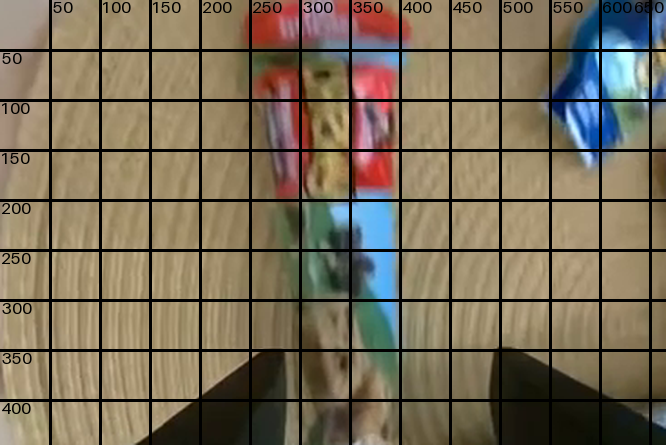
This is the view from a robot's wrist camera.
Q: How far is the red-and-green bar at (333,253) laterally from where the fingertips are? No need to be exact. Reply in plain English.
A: Taken left-right from the claw, the red-and-green bar at (333,253) is located 1 centimetre left.
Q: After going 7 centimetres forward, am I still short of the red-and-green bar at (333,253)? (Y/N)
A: N
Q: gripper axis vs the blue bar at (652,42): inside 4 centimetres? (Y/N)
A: N
